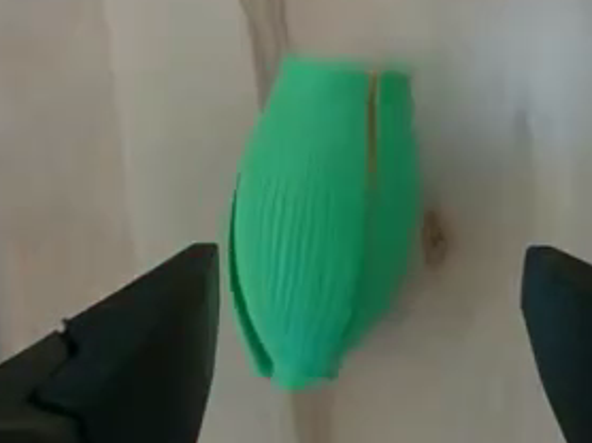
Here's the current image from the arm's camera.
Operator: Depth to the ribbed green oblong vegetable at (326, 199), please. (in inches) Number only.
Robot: 7.5
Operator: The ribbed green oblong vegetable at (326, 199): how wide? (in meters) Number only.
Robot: 0.052
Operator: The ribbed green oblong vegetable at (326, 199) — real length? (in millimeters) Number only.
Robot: 94
